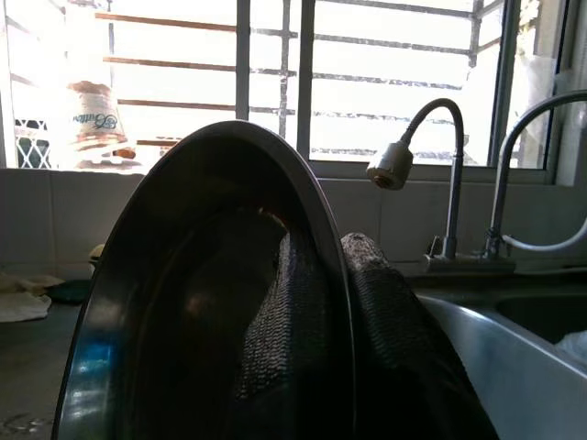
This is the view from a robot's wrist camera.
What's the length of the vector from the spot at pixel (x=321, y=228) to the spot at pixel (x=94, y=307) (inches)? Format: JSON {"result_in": 5.7}
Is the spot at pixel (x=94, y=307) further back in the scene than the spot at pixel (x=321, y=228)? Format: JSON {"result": true}
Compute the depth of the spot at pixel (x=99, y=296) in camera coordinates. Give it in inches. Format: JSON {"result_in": 7.1}
